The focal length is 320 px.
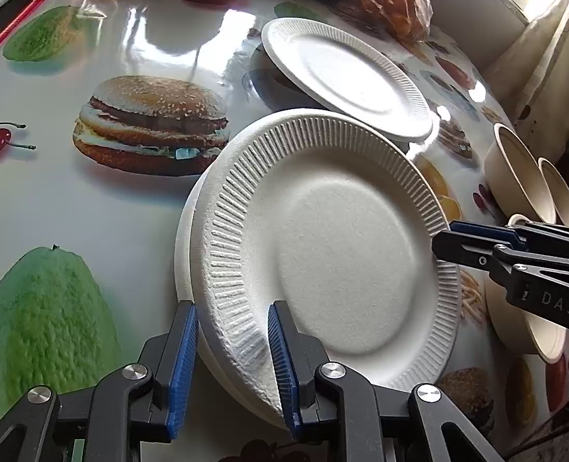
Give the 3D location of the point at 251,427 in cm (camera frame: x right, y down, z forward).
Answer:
(-1.1, 8.8, 12.3)

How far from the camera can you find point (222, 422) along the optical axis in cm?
11.9

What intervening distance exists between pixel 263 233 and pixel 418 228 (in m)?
0.12

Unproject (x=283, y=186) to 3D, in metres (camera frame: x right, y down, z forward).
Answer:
(0.000, -0.022, 0.162)

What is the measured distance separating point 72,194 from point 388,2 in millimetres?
500

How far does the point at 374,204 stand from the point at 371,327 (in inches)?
2.96

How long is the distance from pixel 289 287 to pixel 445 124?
30.4 centimetres

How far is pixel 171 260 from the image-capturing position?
0.466 ft

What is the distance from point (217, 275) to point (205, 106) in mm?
123

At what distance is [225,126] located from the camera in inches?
7.49

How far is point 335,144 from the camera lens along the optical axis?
0.607 ft

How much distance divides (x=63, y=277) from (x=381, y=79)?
326mm

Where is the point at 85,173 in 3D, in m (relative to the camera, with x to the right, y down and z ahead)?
(-0.102, -0.031, 0.140)

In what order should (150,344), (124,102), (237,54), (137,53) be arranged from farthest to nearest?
(237,54), (137,53), (124,102), (150,344)

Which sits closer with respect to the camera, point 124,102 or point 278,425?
point 278,425

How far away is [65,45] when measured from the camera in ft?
0.55

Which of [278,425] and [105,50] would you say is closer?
[278,425]

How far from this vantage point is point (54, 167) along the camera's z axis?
5.27 inches

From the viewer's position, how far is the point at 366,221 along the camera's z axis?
7.29 inches

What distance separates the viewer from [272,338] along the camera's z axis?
0.359 ft

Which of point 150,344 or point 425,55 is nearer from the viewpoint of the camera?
point 150,344

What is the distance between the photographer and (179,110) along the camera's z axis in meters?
0.18

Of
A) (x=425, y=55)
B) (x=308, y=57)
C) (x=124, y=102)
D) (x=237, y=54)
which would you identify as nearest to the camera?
(x=124, y=102)
